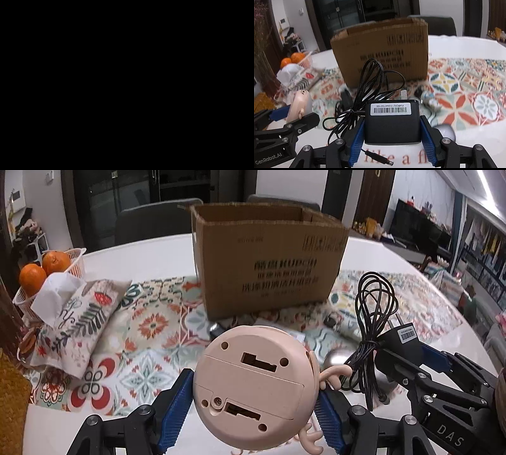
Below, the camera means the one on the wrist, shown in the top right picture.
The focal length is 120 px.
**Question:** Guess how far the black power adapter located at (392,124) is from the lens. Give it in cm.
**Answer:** roughly 9.8 cm

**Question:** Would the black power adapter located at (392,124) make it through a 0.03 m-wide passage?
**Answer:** no

